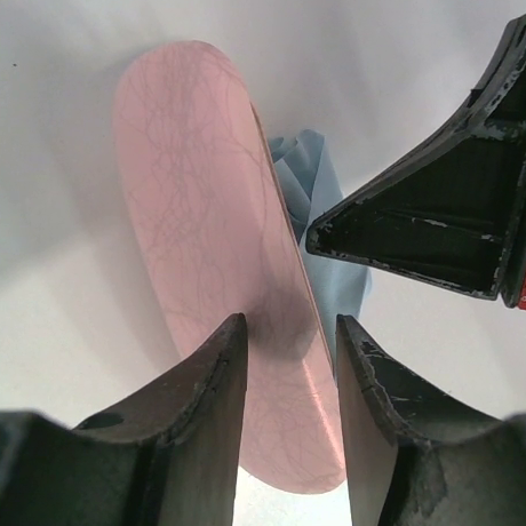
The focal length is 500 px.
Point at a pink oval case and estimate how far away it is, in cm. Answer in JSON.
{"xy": [207, 212], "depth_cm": 14.1}
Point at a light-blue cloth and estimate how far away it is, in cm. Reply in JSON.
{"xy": [339, 278], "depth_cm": 24.3}
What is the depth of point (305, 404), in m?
0.150
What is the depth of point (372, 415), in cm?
7.6
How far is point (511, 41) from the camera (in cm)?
17.4
